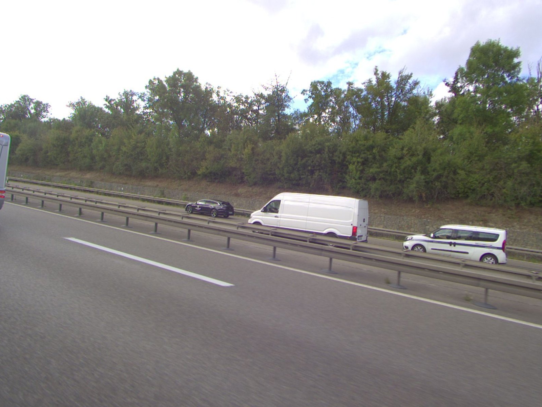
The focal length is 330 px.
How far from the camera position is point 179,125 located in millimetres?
54591

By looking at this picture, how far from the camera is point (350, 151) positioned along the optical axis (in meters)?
31.2

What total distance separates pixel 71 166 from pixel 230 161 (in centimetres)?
3306

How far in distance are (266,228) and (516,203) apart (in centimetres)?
1982

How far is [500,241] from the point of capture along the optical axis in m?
15.4

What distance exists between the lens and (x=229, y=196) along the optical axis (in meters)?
35.2

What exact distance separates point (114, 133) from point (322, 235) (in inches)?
1786

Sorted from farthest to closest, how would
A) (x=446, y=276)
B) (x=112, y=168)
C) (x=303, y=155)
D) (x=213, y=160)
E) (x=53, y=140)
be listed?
1. (x=53, y=140)
2. (x=112, y=168)
3. (x=213, y=160)
4. (x=303, y=155)
5. (x=446, y=276)

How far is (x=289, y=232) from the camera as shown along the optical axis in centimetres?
1541

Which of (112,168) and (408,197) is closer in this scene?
(408,197)

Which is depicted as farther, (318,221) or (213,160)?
(213,160)

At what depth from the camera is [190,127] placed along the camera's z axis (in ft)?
157

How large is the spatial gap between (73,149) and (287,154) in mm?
42430

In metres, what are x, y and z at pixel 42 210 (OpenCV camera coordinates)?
(-11.92, 0.36, 17.63)

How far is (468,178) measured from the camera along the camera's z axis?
25.4 meters

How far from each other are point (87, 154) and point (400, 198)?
48134 millimetres

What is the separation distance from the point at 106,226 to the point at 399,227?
2057 centimetres

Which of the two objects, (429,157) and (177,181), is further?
(177,181)

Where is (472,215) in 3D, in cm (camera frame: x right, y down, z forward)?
(1470, 84, 2421)

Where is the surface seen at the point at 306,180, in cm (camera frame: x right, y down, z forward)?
(348, -212, 3263)

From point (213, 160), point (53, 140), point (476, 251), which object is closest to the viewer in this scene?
point (476, 251)

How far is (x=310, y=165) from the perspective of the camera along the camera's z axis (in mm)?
32387

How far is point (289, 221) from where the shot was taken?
17.7m
